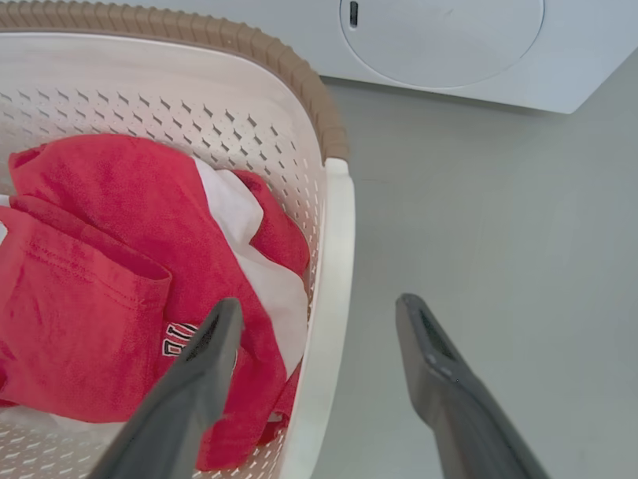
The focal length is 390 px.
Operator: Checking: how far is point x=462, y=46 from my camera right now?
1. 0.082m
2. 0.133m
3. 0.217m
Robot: 3.
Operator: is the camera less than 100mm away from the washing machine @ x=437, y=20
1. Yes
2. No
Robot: 2.
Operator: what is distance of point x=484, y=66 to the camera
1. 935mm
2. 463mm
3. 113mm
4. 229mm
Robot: 4.
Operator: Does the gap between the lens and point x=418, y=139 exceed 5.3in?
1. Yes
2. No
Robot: 1.
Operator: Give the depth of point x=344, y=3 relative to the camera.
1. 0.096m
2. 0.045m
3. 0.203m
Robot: 3.
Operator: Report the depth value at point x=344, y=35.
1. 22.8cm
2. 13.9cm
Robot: 1.
